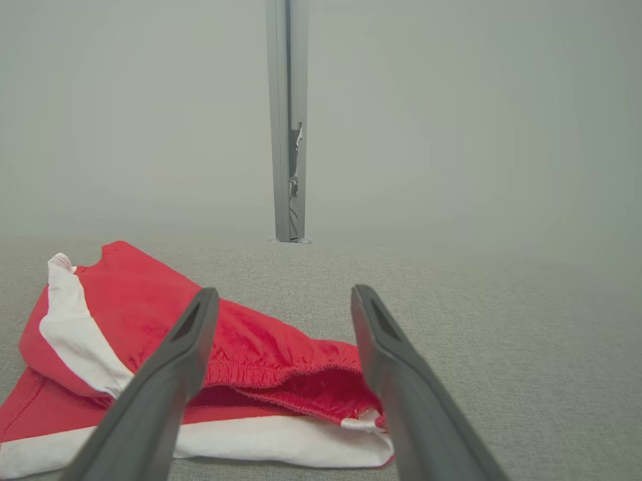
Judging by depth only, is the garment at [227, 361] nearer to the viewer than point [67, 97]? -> yes
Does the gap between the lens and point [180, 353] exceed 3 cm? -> yes
